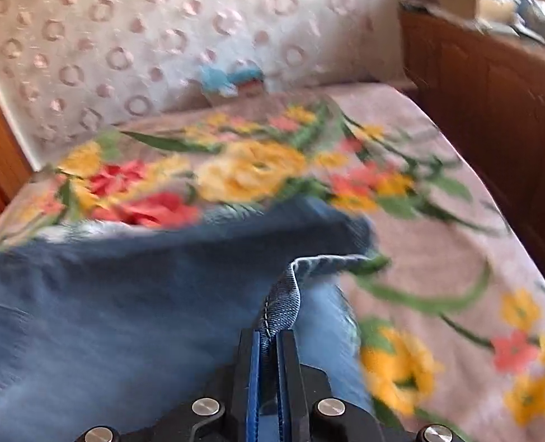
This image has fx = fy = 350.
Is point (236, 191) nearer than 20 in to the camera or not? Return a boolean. false
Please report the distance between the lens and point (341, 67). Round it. approx. 69 in
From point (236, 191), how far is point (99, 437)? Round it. approx. 30 in
